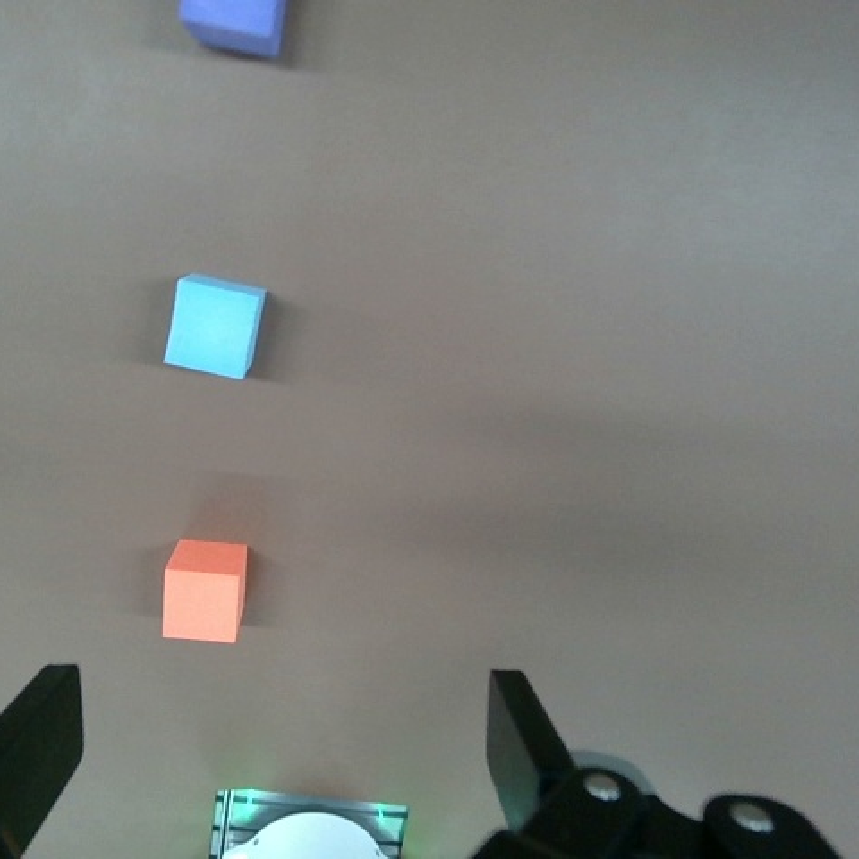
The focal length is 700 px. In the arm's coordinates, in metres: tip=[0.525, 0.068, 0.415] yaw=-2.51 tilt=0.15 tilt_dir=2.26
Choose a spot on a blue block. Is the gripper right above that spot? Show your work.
Blue block: at (215, 323)
Spot straight below the gripper: (314, 369)
Error right in the picture ≈ -0.069 m
Error up in the picture ≈ 0.046 m
Picture right, in the arm's axes = (cos(yaw), sin(yaw)) = (cos(-2.51), sin(-2.51)) = (-0.807, -0.590)
Picture up, in the arm's axes = (-sin(yaw), cos(yaw)) = (0.590, -0.807)
Move = error right * picture right + error up * picture up = -0.069 * (-0.807, -0.590) + 0.046 * (0.590, -0.807) = (0.083, 0.004) m
Goal = tip + move = (0.525, 0.068) + (0.083, 0.004) = (0.608, 0.072) m
Distance to move = sqrt(0.083^2 + 0.004^2) = 0.083 m
Lined up (within 0.02 m)? 0.083 >= 0.02, so no
